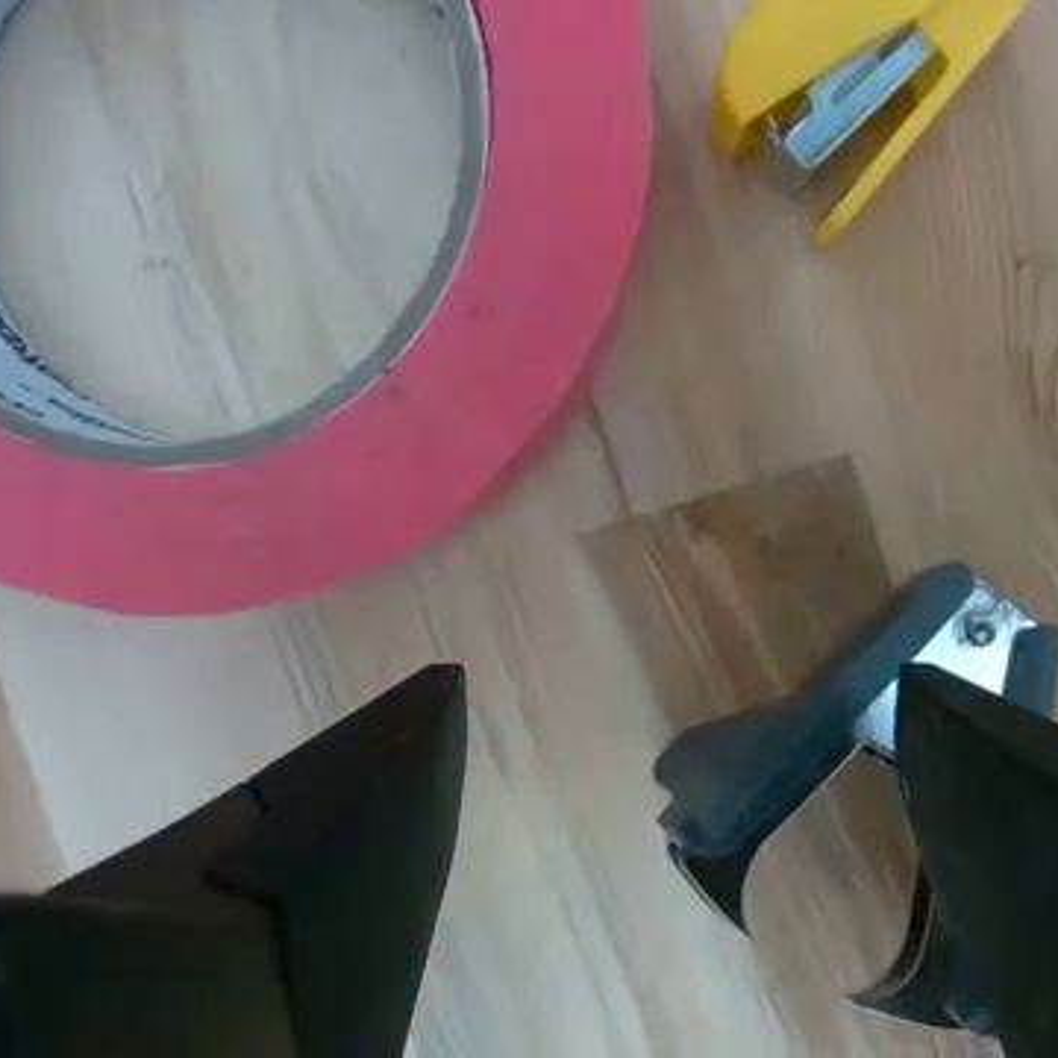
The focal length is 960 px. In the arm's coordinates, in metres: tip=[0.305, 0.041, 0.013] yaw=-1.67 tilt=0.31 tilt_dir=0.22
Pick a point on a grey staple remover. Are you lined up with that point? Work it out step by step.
Grey staple remover: pixel (792, 753)
Spot straight below the gripper: (690, 660)
Gap right in the image ≈ 0.012 m
Gap up in the image ≈ -0.007 m
Image right, in the arm's axes = (cos(yaw), sin(yaw)) = (cos(-1.67), sin(-1.67)) = (-0.099, -0.995)
Image up, in the arm's axes = (-sin(yaw), cos(yaw)) = (0.995, -0.099)
Move = gap right · image right + gap up · image up = 0.012 · (-0.099, -0.995) + (-0.007) · (0.995, -0.099) = (-0.008, -0.011) m
New position = tip + move = (0.305, 0.041) + (-0.008, -0.011) = (0.297, 0.030) m
Distance to move = √((-0.008)² + (-0.011)²) = 0.014 m
Lined up (within 0.02 m)? 0.014 < 0.02, so yes
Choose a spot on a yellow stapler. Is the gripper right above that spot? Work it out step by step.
Yellow stapler: pixel (856, 98)
Spot straight below the gripper: (690, 660)
Gap right in the image ≈ 0.020 m
Gap up in the image ≈ 0.072 m
Image right, in the arm's axes = (cos(yaw), sin(yaw)) = (cos(-1.67), sin(-1.67)) = (-0.099, -0.995)
Image up, in the arm's axes = (-sin(yaw), cos(yaw)) = (0.995, -0.099)
Move = gap right · image right + gap up · image up = 0.020 · (-0.099, -0.995) + 0.072 · (0.995, -0.099) = (0.070, -0.027) m
New position = tip + move = (0.305, 0.041) + (0.070, -0.027) = (0.375, 0.014) m
Distance to move = √(0.070² + (-0.027)²) = 0.075 m
Lined up (within 0.02 m)? 0.075 ≥ 0.02, so no
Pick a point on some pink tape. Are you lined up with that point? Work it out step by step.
Pink tape: pixel (186, 280)
Spot straight below the gripper: (690, 660)
Gap right in the image ≈ -0.072 m
Gap up in the image ≈ 0.055 m
Image right, in the arm's axes = (cos(yaw), sin(yaw)) = (cos(-1.67), sin(-1.67)) = (-0.099, -0.995)
Image up, in the arm's axes = (-sin(yaw), cos(yaw)) = (0.995, -0.099)
Move = gap right · image right + gap up · image up = -0.072 · (-0.099, -0.995) + 0.055 · (0.995, -0.099) = (0.062, 0.066) m
New position = tip + move = (0.305, 0.041) + (0.062, 0.066) = (0.367, 0.107) m
Distance to move = √(0.062² + 0.066²) = 0.091 m
Lined up (within 0.02 m)? 0.091 ≥ 0.02, so no
